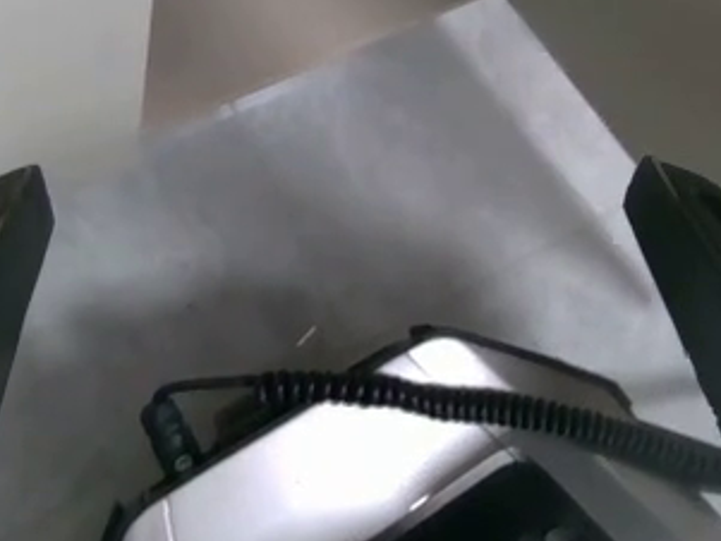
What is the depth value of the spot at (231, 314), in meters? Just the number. 0.708
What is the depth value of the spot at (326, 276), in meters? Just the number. 0.742
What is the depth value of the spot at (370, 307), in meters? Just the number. 0.750
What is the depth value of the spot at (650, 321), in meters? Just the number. 0.823
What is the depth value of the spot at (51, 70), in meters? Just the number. 0.370
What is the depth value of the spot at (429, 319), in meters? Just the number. 0.766
